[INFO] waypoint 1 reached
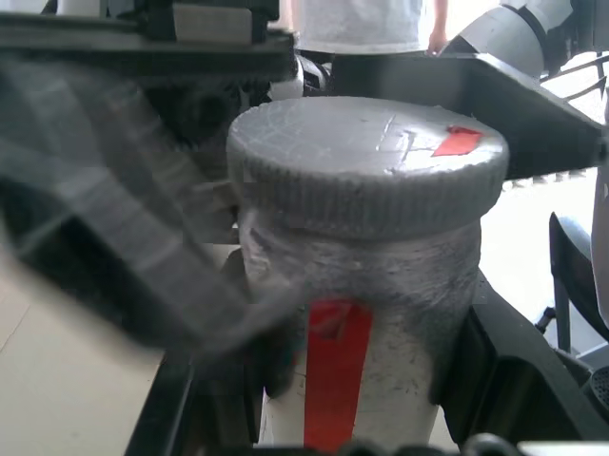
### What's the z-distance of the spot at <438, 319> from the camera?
approximately 6 centimetres

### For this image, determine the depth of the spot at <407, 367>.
approximately 6 centimetres

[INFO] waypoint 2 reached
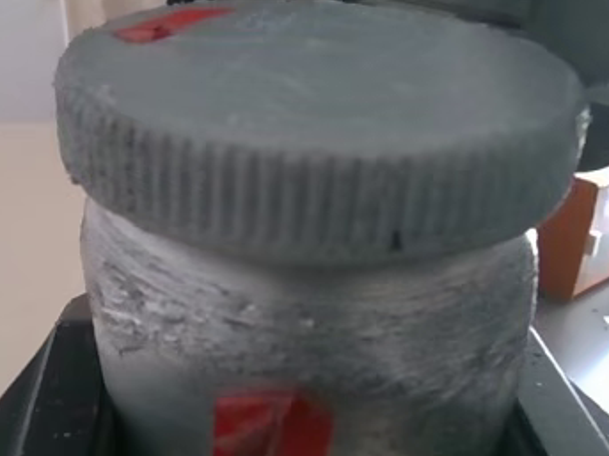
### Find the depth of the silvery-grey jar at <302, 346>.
approximately 6 centimetres

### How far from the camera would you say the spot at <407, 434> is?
approximately 6 centimetres

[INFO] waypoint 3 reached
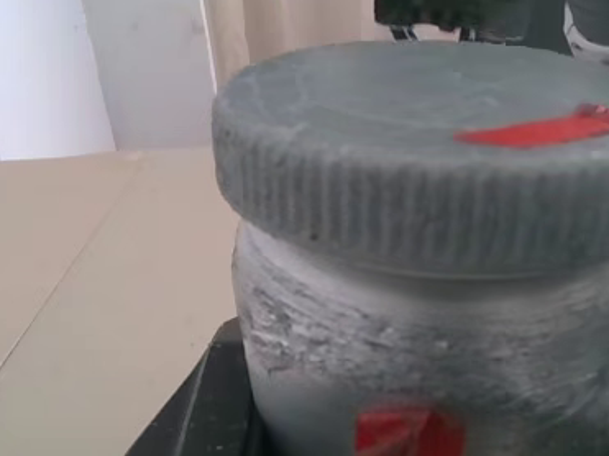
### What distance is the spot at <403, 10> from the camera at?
approximately 13 centimetres

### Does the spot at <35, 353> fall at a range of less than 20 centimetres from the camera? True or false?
false

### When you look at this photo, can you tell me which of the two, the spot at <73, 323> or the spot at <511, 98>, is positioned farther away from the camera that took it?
the spot at <73, 323>

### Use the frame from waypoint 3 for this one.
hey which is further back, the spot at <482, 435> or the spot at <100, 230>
the spot at <100, 230>

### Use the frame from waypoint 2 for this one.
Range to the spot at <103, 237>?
approximately 6 centimetres

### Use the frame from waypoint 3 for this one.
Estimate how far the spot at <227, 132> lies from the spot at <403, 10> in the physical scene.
approximately 8 centimetres

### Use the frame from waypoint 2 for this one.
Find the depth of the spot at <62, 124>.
approximately 6 centimetres

